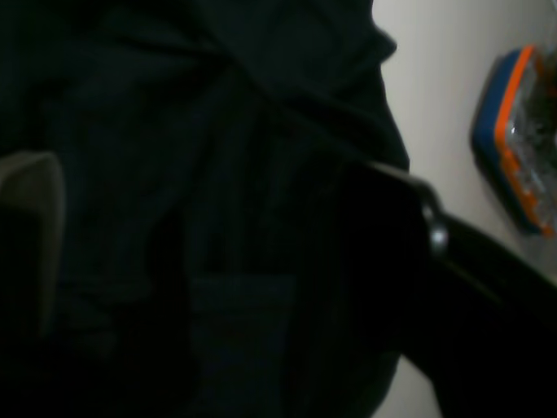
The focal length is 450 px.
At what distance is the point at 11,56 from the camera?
0.484 ft

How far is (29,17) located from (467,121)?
0.358 meters

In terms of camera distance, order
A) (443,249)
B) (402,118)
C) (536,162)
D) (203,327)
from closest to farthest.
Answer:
(443,249) < (203,327) < (402,118) < (536,162)

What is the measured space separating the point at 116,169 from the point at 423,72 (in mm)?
254

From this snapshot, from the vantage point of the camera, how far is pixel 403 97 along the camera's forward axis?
13.21 inches

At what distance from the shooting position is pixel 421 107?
35.4cm

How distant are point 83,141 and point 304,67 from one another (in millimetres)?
135

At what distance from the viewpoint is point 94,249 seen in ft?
0.576

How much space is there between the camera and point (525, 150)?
44.0cm

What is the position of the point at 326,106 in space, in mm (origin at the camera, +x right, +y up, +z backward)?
(26, 59, -270)

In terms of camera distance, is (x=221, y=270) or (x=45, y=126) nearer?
(x=45, y=126)

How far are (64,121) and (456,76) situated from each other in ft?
1.061

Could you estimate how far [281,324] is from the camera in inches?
10.17

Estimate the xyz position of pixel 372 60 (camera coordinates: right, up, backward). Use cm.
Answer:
(5.6, 9.2, -29.5)

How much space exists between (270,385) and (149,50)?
189 millimetres

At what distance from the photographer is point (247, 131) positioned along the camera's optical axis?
0.230 meters

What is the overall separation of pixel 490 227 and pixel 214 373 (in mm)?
343

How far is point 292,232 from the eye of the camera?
25.9cm

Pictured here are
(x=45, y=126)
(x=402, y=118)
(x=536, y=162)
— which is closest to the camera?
(x=45, y=126)

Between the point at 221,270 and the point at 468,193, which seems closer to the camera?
the point at 221,270

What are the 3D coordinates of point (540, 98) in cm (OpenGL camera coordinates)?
(23.1, 10.0, -45.4)

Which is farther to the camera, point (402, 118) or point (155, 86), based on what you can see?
point (402, 118)

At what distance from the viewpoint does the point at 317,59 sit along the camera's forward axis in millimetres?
261
